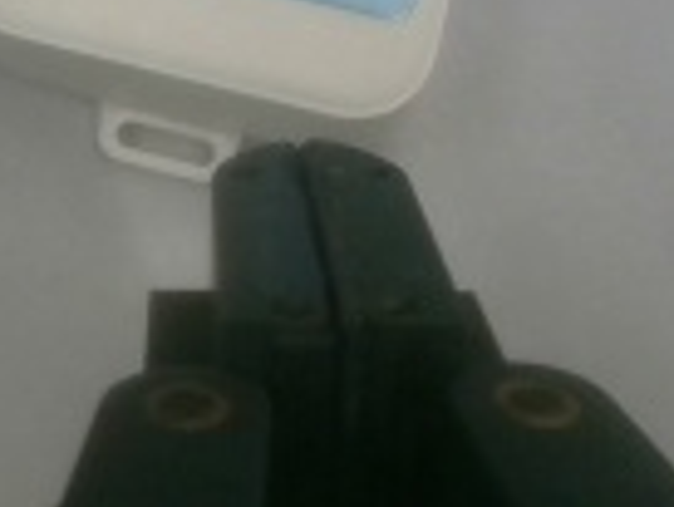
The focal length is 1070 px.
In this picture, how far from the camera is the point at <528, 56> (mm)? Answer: Approximately 184 mm.
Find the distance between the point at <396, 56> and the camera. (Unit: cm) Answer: Approximately 15.0 cm.
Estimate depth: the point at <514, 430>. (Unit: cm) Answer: Approximately 7.3 cm.
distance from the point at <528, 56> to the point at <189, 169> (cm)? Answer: Approximately 6.1 cm.
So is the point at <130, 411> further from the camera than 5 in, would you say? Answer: No.
